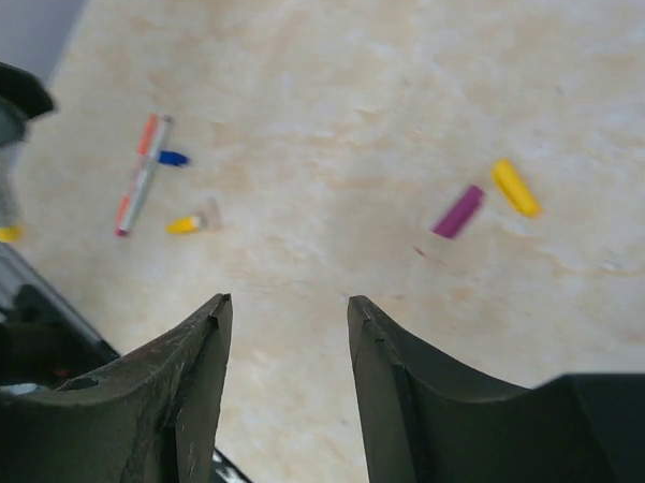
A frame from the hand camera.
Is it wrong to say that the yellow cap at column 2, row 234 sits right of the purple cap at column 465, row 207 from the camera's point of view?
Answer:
yes
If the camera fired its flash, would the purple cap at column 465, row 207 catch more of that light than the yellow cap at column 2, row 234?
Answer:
no
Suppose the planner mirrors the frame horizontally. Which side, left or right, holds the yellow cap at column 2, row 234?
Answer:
right
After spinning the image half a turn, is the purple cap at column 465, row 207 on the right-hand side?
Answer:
no
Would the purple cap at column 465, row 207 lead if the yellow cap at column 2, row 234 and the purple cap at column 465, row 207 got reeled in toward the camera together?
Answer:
no
